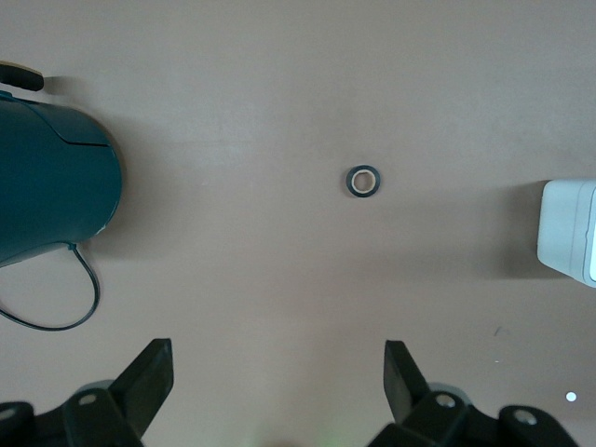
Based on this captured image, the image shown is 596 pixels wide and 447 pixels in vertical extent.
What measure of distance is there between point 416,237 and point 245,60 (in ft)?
1.309

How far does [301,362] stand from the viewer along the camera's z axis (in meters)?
0.657

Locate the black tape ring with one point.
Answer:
[363,181]

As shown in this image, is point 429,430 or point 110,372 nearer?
point 429,430

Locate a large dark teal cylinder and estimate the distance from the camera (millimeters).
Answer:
(52, 182), 439 millimeters

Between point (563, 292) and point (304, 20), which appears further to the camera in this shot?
point (563, 292)

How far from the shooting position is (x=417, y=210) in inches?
23.58

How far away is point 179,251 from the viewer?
0.625m

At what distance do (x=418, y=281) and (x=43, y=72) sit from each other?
70.9 centimetres

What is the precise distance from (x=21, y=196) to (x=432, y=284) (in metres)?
0.595

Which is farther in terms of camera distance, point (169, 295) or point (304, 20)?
point (169, 295)

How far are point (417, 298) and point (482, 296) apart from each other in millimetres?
113

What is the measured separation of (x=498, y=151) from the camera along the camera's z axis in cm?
57.8

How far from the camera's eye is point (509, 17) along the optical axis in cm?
54.0

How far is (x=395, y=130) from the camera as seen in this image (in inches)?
22.71

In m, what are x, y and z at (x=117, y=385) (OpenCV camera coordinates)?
(-0.060, 0.051, 0.116)

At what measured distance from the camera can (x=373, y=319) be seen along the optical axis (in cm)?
63.6

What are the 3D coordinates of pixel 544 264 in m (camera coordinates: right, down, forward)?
(0.413, 0.062, 0.608)

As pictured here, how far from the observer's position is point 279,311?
25.17 inches
